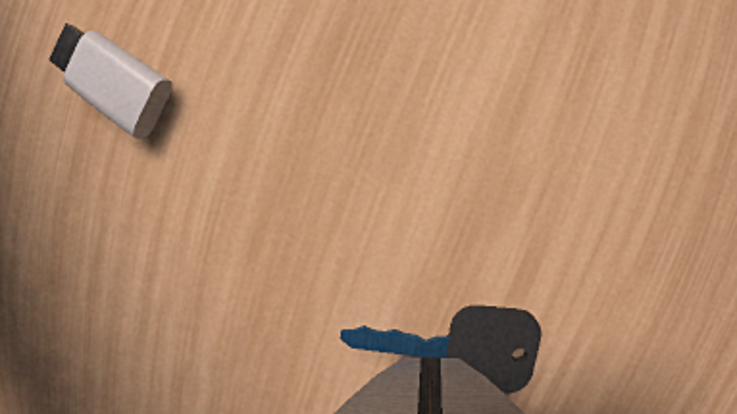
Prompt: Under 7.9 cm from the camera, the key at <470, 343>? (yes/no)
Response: No

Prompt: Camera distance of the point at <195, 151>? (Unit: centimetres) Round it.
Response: 11 cm

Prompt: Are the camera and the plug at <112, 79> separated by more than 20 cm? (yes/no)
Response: No

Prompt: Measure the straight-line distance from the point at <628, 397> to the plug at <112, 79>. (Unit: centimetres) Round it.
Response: 17 cm

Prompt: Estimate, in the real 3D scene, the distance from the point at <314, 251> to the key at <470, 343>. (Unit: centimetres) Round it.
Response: 4 cm

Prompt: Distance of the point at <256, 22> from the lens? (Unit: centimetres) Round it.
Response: 10 cm

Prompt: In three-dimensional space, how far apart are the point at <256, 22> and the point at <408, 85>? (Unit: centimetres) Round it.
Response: 4 cm

